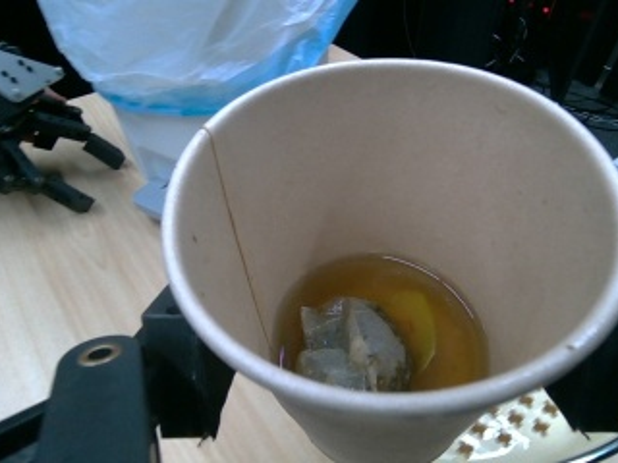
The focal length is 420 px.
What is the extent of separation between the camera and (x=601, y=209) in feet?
0.205

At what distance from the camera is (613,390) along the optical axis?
0.069m

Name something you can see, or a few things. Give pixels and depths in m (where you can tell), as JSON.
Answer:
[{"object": "wet tea bag", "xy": [352, 342]}, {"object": "cup", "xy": [396, 240], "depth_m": 0.139}]

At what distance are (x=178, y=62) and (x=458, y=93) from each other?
242 millimetres

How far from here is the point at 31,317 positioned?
350 mm

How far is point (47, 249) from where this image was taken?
0.401 metres

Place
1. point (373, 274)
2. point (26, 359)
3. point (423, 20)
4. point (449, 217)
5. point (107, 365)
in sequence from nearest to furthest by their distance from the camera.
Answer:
point (107, 365), point (449, 217), point (373, 274), point (26, 359), point (423, 20)

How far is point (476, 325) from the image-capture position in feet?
0.396

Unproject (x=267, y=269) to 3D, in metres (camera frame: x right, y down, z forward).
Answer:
(-0.011, 0.010, 0.115)

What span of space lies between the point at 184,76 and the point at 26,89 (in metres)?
0.181

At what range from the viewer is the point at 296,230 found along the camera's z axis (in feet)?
0.391

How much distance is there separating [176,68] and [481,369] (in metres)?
0.263

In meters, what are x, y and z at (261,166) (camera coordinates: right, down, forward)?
(-0.010, -0.014, 0.092)

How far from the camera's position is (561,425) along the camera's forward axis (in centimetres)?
17.6

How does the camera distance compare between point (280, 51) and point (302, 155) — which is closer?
point (302, 155)

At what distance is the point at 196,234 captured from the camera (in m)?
0.074

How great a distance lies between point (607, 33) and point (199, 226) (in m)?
2.381

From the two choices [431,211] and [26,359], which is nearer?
[431,211]
